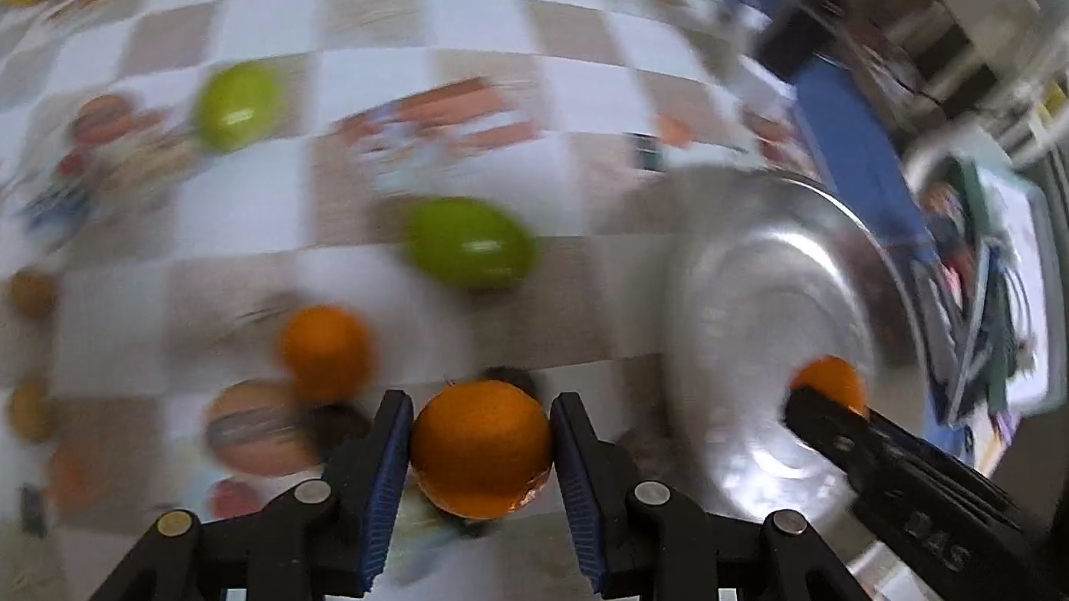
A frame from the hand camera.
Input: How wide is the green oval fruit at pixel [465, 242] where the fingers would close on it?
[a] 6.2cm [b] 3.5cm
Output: [b]
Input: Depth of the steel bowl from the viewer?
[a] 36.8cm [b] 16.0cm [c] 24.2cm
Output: [c]
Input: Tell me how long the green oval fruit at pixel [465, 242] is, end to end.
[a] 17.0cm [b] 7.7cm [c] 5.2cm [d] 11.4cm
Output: [c]
